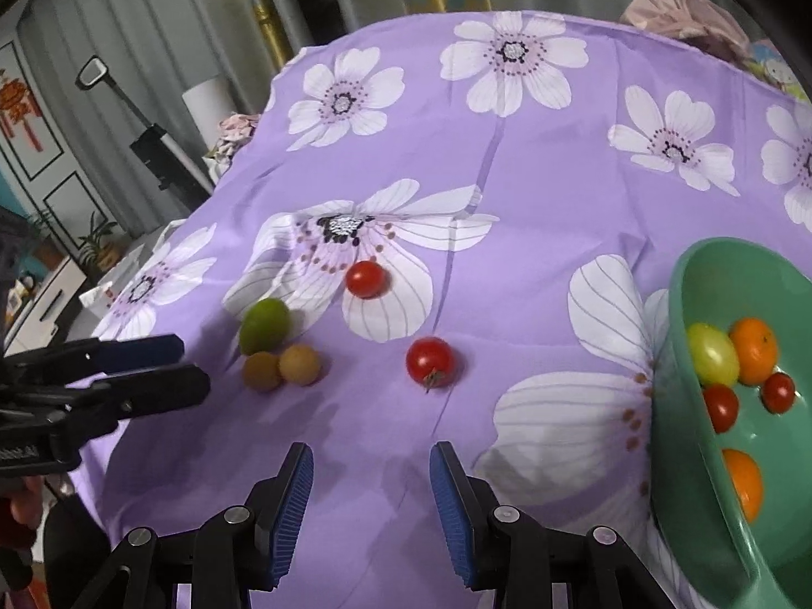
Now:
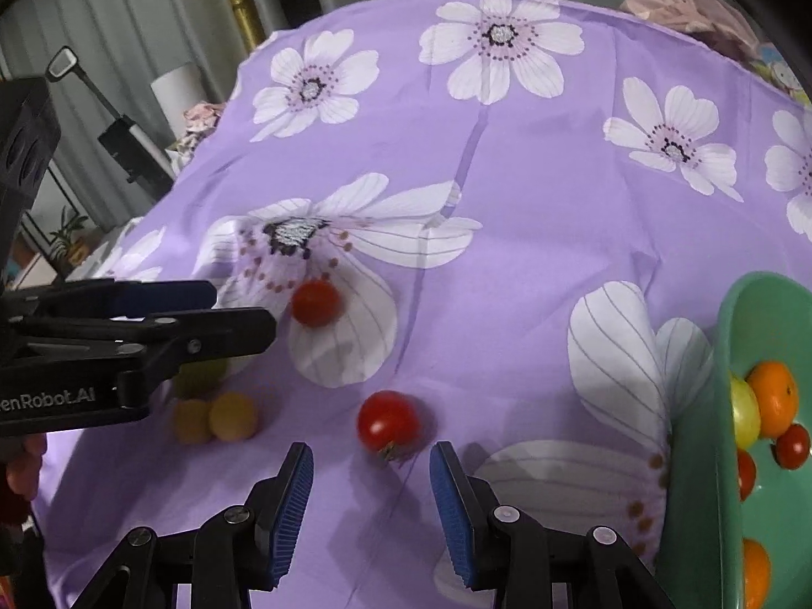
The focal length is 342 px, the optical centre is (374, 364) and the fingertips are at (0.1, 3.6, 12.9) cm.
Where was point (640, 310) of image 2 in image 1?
[625, 276]
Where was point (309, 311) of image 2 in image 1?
[360, 286]
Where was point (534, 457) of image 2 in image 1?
[544, 385]
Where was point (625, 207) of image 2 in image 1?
[622, 200]
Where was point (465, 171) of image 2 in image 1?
[485, 176]
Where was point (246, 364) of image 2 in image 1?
[307, 328]
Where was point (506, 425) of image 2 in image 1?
[522, 362]
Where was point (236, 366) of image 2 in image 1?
[298, 329]
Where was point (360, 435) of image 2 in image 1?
[408, 370]
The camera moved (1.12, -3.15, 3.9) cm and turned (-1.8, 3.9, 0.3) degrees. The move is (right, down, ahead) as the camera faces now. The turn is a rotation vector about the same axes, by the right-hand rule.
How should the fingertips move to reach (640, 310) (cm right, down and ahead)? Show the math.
Same point in image 1: (625, 276)
Lens distortion: too large to triangulate
Depth ≈ 11.5 cm
Right of the camera ≈ 11.6 cm
Down from the camera ≈ -2.3 cm
Offset = (right, down, depth) − fingertips = (11.6, -2.3, 11.5) − (0.1, 3.6, 12.9) = (11.5, -5.9, -1.4) cm
Would closing now pinch that exact spot? no
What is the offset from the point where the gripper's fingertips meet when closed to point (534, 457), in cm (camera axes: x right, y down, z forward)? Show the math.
Same point in image 1: (544, 385)
Lens distortion: too large to triangulate
Depth ≈ 11.9 cm
Right of the camera ≈ 6.2 cm
Down from the camera ≈ 3.6 cm
Offset = (right, down, depth) − fingertips = (6.2, 3.6, 11.9) − (0.1, 3.6, 12.9) = (6.1, 0.0, -1.0) cm
Would closing now pinch that exact spot? no
